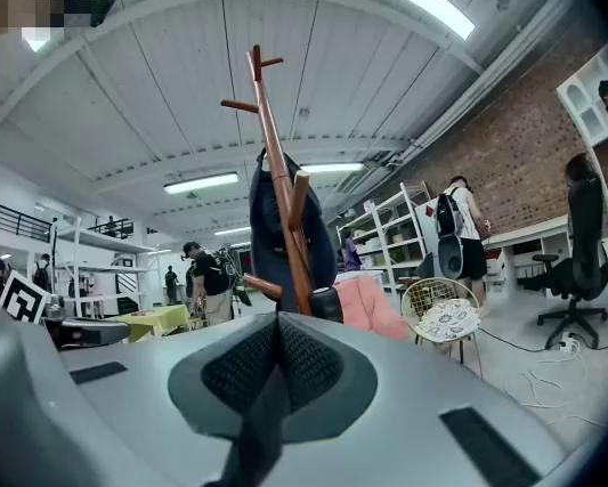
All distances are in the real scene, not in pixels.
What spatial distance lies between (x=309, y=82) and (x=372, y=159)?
7.881ft

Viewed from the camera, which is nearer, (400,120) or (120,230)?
(400,120)

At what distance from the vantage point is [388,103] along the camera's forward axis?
1.93 meters

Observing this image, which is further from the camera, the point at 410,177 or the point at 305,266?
the point at 410,177

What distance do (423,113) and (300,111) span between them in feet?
7.10

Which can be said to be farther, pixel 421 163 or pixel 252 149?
pixel 421 163

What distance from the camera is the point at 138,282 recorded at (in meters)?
2.84

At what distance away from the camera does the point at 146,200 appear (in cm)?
263.4

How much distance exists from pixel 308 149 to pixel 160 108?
2.07 m

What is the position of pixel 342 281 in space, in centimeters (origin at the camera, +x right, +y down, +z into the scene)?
(37.6, 36.3, 165.8)

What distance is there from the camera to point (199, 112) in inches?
55.56

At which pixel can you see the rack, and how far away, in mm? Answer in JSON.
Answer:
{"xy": [278, 186], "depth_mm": 280}

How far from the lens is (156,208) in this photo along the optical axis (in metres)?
3.08

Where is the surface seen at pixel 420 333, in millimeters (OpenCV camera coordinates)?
(722, 555, 924)

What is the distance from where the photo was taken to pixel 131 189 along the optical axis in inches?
84.74

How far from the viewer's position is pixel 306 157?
9.230 ft

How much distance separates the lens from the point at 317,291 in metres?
0.24

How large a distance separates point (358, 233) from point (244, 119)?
379.7cm
